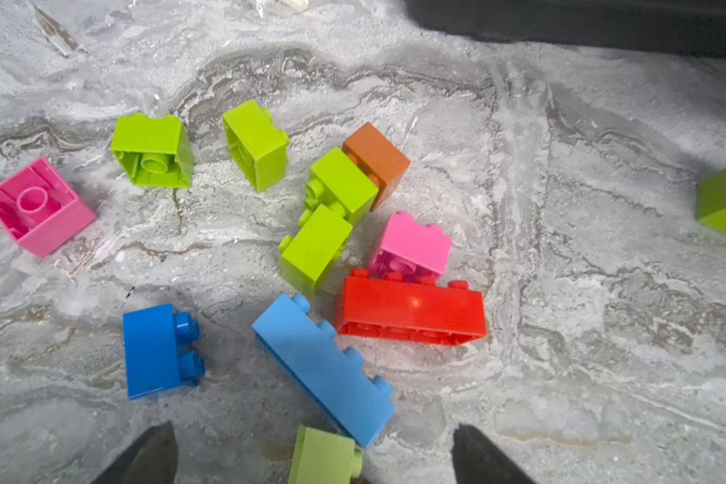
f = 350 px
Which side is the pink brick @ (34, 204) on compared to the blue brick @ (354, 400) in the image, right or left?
Left
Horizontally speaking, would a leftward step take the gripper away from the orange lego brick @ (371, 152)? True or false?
True
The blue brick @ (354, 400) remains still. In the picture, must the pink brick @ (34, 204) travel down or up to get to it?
Down
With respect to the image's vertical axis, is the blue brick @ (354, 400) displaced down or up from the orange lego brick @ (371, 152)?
Down
